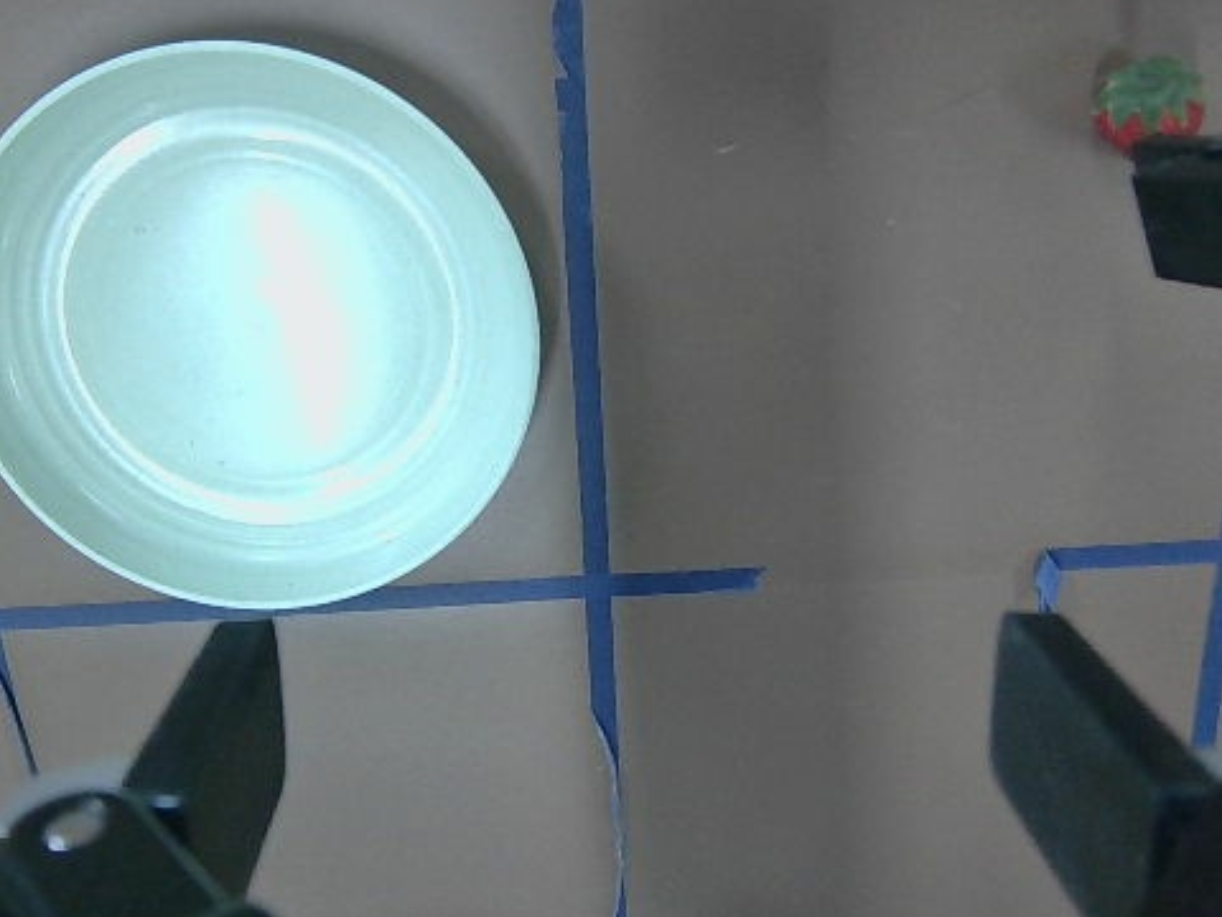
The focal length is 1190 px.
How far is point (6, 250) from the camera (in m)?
0.394
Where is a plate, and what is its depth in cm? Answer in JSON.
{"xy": [243, 334], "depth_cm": 41.3}
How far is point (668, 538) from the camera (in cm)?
44.5
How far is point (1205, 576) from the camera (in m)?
0.450
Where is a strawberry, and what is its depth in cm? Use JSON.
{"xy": [1154, 92], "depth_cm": 36.5}
